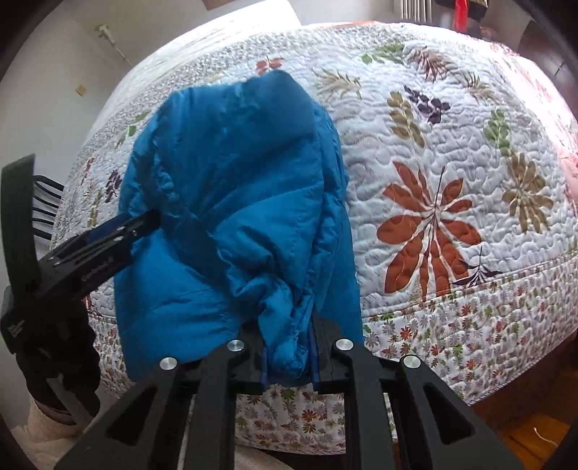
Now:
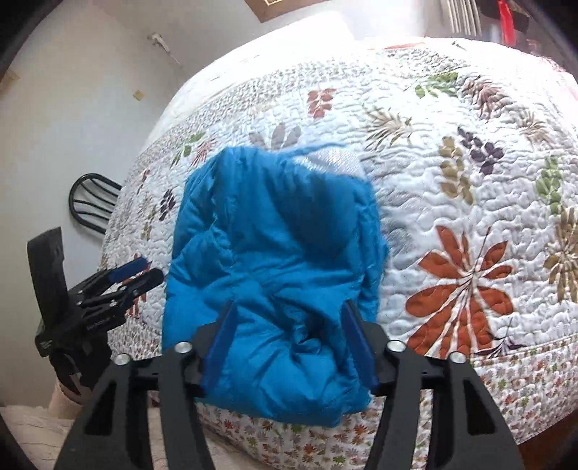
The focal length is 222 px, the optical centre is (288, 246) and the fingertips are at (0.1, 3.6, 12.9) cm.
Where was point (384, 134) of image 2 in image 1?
[334, 89]
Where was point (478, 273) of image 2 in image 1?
[440, 207]
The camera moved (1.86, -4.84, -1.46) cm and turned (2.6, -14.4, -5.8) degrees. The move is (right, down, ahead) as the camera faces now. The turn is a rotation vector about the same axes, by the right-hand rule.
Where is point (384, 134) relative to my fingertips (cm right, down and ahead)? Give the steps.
In image 1: (334, 89)
Lens distortion: too large to triangulate
Estimated depth ≈ 24.4 cm
Right of the camera ≈ 12.5 cm
Down from the camera ≈ -14.6 cm
Offset = (right, down, depth) − fingertips = (12.5, -14.6, 24.4) − (0.1, 3.6, 12.9) = (12.4, -18.2, 11.5) cm
If I closed now, would that point be between the fingertips? no
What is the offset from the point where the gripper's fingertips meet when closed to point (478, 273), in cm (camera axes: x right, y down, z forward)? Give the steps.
In image 1: (440, 207)
Lens distortion: too large to triangulate
Estimated depth ≈ 18.7 cm
Right of the camera ≈ 22.1 cm
Down from the camera ≈ 3.2 cm
Offset = (right, down, depth) − fingertips = (22.1, 3.2, 18.7) − (0.1, 3.6, 12.9) = (22.0, -0.4, 5.8) cm
If I closed now, would that point be between the fingertips? no
